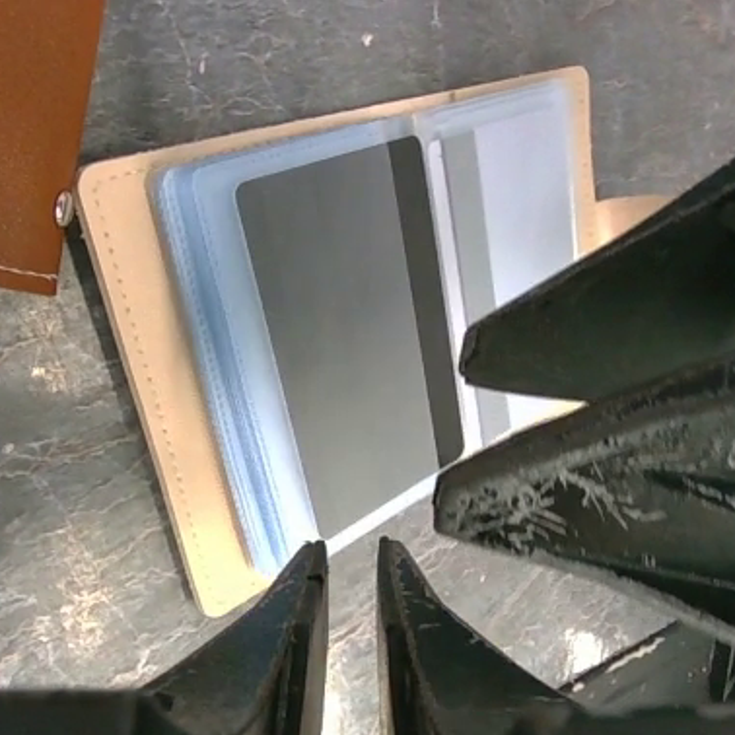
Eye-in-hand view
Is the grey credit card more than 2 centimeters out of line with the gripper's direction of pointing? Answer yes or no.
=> No.
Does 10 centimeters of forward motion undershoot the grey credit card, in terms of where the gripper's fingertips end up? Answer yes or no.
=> No.
